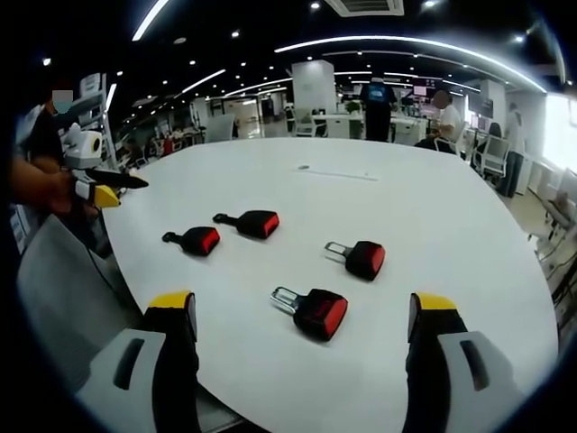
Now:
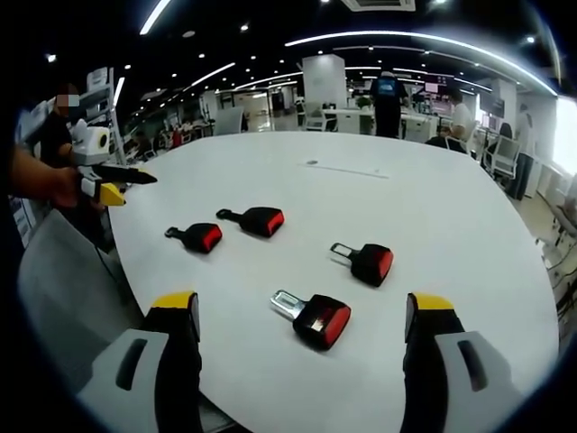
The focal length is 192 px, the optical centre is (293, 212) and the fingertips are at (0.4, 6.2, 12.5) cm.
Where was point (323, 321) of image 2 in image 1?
[322, 313]
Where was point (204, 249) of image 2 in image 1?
[202, 252]
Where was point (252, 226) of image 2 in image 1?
[249, 229]
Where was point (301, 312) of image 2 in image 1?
[300, 306]
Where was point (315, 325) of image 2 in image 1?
[315, 317]
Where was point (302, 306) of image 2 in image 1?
[301, 300]
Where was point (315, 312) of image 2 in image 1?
[313, 305]
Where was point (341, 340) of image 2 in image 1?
[340, 331]
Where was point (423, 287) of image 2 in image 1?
[420, 286]
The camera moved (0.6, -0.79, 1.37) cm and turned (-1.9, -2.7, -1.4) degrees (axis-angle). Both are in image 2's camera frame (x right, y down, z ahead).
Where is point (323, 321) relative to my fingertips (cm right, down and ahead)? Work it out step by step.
In image 1: (322, 313)
Lens distortion: too large to triangulate
Depth by eye ≈ 16.3 cm
Right of the camera ≈ 2.8 cm
Down from the camera ≈ 10.7 cm
From the fingertips = (right, down, depth) - fingertips = (2.8, 10.7, 16.3) - (0.4, 6.2, 12.5) = (2.4, 4.5, 3.8) cm
If I closed now, would that point be between the fingertips? no
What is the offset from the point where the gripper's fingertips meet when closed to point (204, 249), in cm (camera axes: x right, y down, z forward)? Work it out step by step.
In image 1: (202, 252)
Lens distortion: small
Corrected for the turn = (202, 252) rotated by (1.9, 2.7, 1.4) degrees = (213, 243)
Shift in x = 213 - 204 = 9 px, too small to triangulate
Depth by eye ≈ 29.5 cm
Right of the camera ≈ -15.2 cm
Down from the camera ≈ 6.3 cm
From the fingertips = (right, down, depth) - fingertips = (-15.2, 6.3, 29.5) - (0.4, 6.2, 12.5) = (-15.6, 0.1, 17.0) cm
If I closed now, would that point be between the fingertips? no
